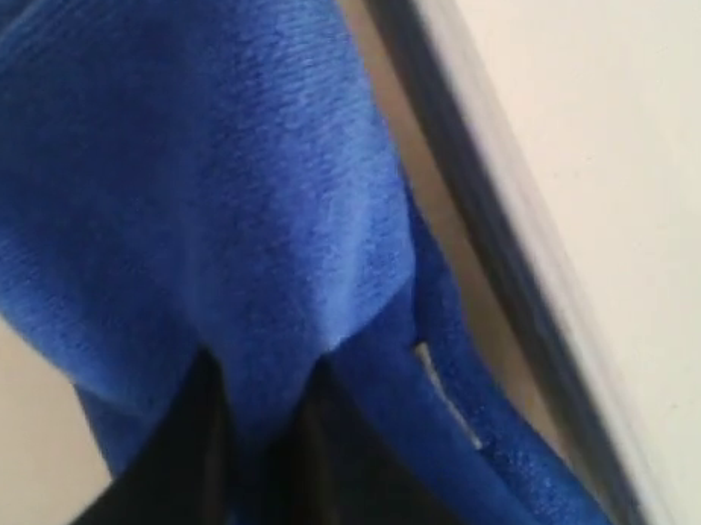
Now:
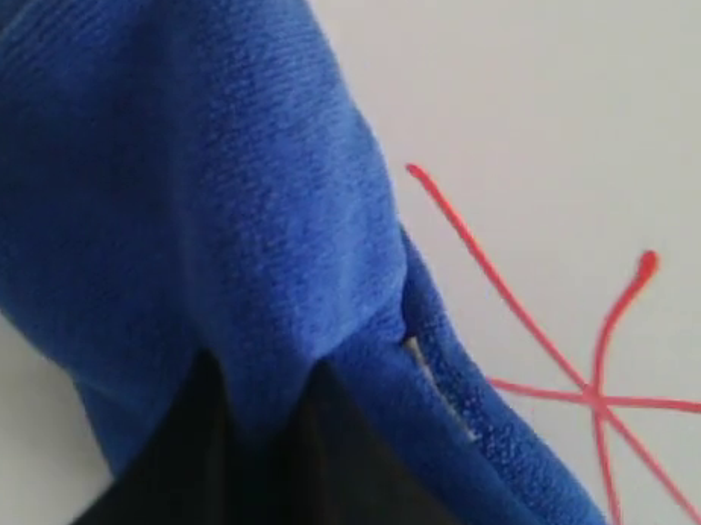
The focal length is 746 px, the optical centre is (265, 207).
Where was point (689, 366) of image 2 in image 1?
out of view
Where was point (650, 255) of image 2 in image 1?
out of view
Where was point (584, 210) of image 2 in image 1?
out of view
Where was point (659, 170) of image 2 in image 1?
out of view
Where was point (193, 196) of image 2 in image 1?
moved
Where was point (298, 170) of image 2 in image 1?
moved
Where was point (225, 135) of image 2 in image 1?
moved
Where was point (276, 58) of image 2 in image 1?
moved
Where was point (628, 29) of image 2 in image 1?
out of view
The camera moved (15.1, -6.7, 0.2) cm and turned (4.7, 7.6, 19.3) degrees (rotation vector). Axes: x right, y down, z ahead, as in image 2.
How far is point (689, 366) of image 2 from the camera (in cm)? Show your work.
In image 1: out of view, so can't triangulate
Estimated depth ≈ 16.7 cm
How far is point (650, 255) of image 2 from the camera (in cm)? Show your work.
In image 1: out of view, so can't triangulate
Estimated depth ≈ 16.9 cm
